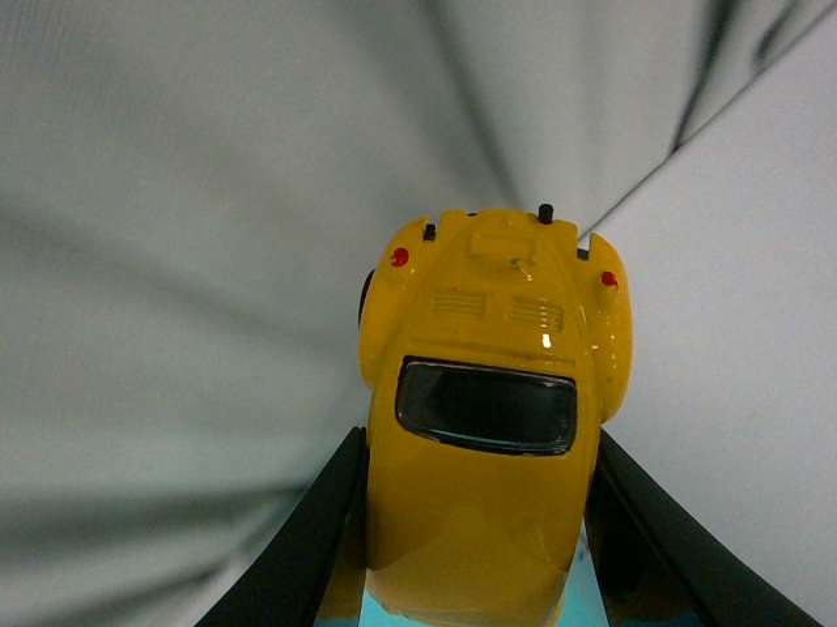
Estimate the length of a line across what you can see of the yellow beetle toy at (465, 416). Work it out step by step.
Actual size: about 4.0 cm
Opposite edges: (369, 416), (611, 416)
Size in the image = 611 - 369 = 242 px
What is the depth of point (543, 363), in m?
0.078
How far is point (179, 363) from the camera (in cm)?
21.8
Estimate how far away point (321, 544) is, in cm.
6.8
